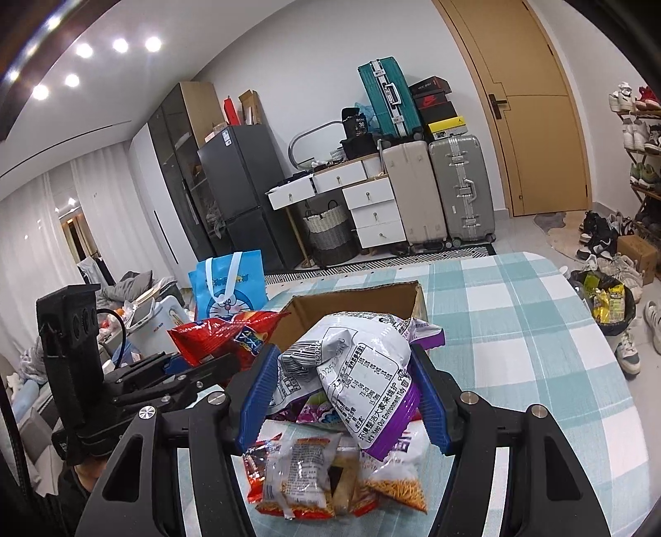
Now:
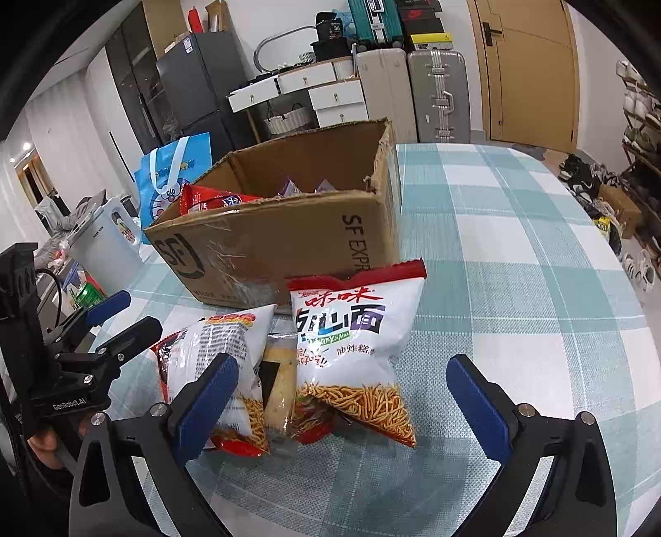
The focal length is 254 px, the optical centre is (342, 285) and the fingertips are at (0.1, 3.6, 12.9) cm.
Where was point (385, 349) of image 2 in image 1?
[411, 461]
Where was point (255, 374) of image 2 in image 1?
[328, 474]
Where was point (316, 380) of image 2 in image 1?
[371, 477]
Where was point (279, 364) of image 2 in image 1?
[343, 468]
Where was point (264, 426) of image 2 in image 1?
[333, 504]
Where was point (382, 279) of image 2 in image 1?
[411, 419]
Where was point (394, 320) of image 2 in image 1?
[416, 444]
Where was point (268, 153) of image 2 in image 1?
[325, 300]
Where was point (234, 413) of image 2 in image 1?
[316, 495]
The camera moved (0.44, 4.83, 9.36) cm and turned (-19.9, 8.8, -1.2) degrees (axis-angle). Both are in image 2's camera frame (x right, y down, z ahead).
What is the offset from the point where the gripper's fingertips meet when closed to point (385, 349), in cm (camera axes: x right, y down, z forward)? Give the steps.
Match in image 1: (411, 461)
Lens distortion: too large to triangulate
Depth: about 11.4 cm
Right of the camera = (x - centre x) * depth / focal length = (385 - 342) * 11.4 / 254 = 1.9 cm
Down from the camera = (y - centre y) * depth / focal length = (349 - 285) * 11.4 / 254 = 2.9 cm
From the fingertips = (right, down, depth) - fingertips = (1.9, 2.9, 11.4) - (0.1, 3.6, 12.9) = (1.8, -0.7, -1.5) cm
Between the fingers? maybe
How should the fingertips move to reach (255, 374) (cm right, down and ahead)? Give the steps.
Match in image 1: (328, 474)
Lens distortion: too large to triangulate
Depth: about 14.6 cm
Right of the camera: about -5.4 cm
Down from the camera: about 5.6 cm
From the fingertips = (right, down, depth) - fingertips = (-5.4, 5.6, 14.6) - (0.1, 3.6, 12.9) = (-5.5, 2.0, 1.7) cm
Between the fingers? no
